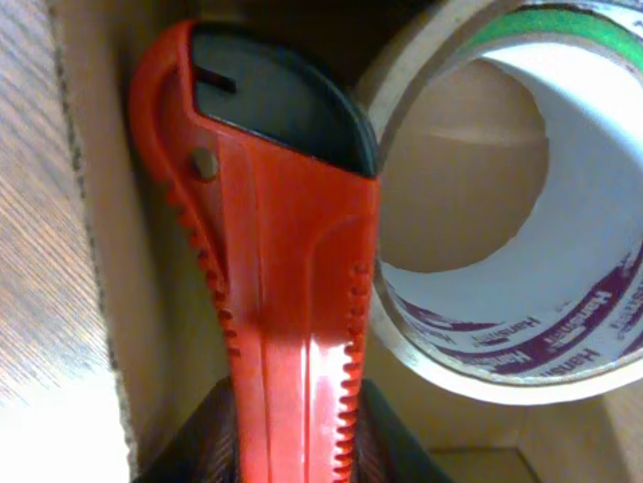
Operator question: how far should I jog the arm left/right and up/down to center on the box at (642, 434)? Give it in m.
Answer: right: 0.160 metres and down: 0.094 metres
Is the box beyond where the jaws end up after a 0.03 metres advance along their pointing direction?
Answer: yes
